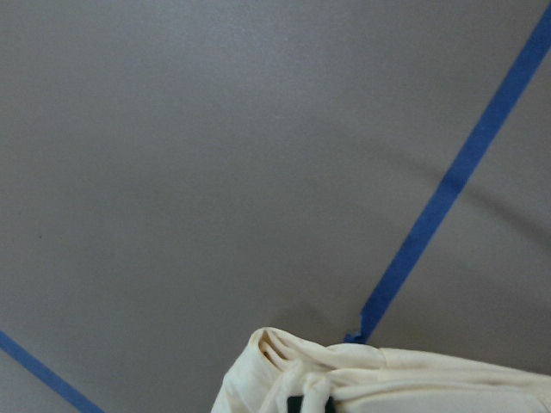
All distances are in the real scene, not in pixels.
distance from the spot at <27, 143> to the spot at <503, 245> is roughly 0.27 m
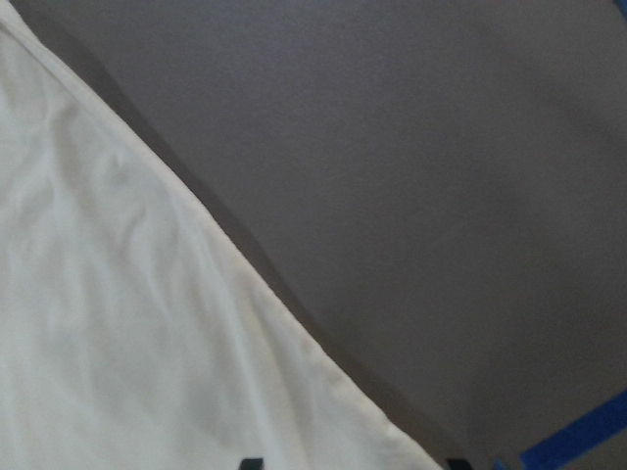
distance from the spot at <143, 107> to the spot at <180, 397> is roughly 0.12 m
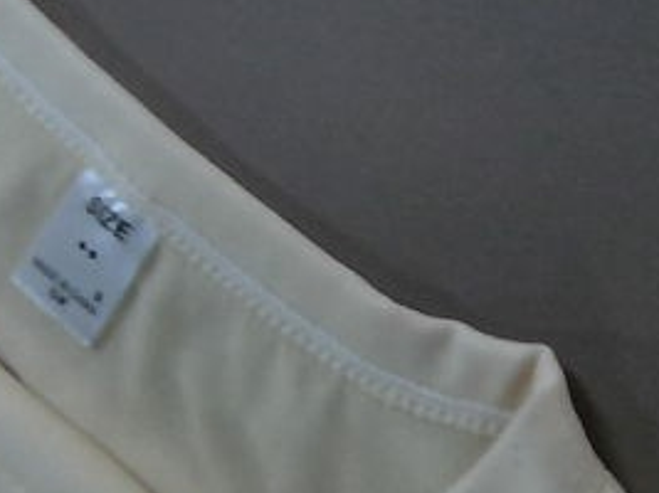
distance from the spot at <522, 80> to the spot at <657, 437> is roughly 0.06 m
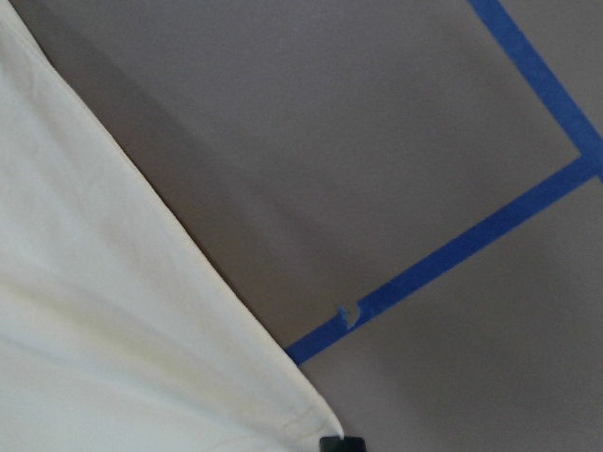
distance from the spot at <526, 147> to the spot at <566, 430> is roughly 0.12 m
